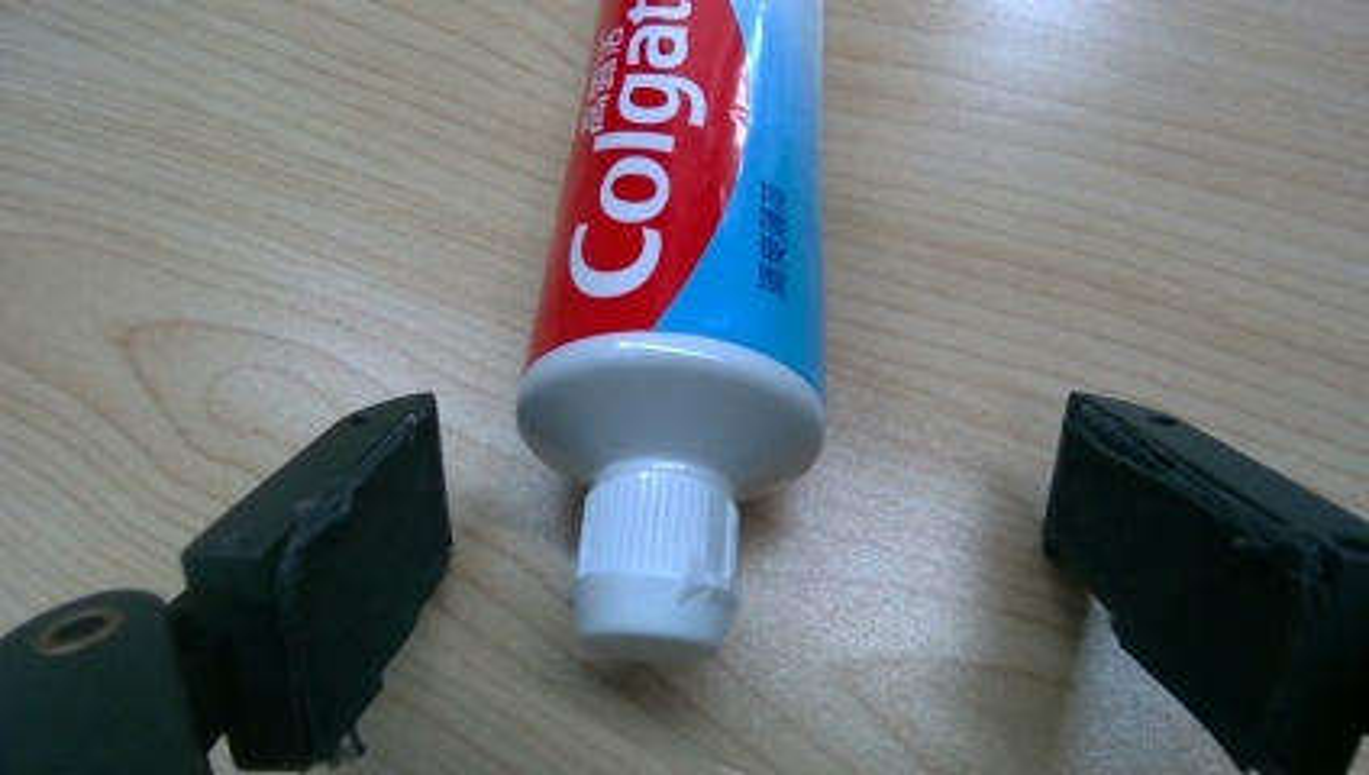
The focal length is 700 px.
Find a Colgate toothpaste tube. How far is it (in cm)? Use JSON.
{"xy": [673, 379], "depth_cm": 7.3}
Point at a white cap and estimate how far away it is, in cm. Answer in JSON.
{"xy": [657, 534], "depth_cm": 7.3}
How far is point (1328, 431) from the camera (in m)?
0.108
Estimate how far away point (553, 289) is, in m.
0.084
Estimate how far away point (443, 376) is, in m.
0.114
